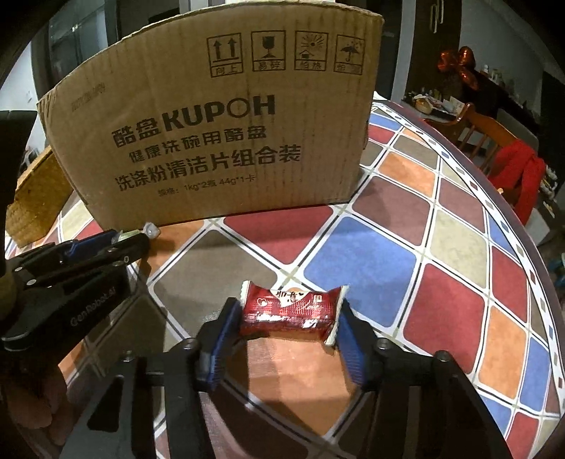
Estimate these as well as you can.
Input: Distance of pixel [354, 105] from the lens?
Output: approximately 10.6 cm
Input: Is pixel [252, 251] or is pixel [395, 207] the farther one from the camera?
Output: pixel [395, 207]
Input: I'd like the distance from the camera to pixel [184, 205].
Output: approximately 15.1 cm
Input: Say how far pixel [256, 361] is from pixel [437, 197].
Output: approximately 22.9 cm
